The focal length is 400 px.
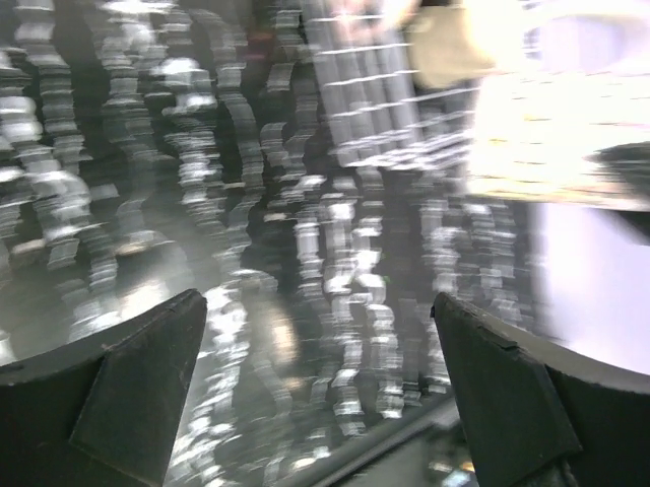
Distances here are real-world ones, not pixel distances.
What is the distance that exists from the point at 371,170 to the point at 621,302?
53.7 centimetres

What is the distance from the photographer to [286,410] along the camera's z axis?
0.385 m

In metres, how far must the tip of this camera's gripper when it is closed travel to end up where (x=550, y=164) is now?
0.178

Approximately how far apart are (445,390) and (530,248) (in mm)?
282

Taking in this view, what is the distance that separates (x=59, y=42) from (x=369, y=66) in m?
0.286

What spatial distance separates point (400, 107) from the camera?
459 mm

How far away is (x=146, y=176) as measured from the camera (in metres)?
0.304

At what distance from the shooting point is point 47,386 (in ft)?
0.207

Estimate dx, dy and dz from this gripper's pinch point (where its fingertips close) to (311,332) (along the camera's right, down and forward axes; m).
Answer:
(-0.013, 0.066, 0.249)

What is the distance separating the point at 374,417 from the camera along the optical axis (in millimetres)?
453

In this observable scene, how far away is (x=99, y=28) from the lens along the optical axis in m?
0.281

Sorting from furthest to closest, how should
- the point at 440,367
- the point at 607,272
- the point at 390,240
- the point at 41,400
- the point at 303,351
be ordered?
the point at 607,272, the point at 440,367, the point at 390,240, the point at 303,351, the point at 41,400

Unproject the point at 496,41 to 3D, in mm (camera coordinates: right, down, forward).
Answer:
(165, -201, 382)

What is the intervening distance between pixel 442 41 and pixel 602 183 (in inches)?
9.83

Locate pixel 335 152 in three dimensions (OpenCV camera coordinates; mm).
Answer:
(9, -97, 407)

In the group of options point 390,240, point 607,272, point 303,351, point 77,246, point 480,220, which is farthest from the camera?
point 607,272

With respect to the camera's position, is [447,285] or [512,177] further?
[447,285]

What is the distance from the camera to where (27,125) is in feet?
0.853

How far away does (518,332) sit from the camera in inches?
4.05

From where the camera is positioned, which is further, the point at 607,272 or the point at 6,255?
the point at 607,272

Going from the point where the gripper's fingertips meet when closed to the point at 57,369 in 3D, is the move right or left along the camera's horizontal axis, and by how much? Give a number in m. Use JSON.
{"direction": "left", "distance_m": 0.047}

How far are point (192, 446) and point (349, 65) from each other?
39.4cm

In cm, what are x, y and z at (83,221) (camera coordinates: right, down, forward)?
(-17.4, -1.8, 28.1)

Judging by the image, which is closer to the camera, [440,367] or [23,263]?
[23,263]

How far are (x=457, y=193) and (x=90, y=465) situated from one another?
513 mm

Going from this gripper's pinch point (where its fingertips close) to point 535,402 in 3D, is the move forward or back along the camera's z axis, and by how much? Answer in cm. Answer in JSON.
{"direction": "back", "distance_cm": 6.9}

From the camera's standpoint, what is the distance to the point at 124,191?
295 millimetres
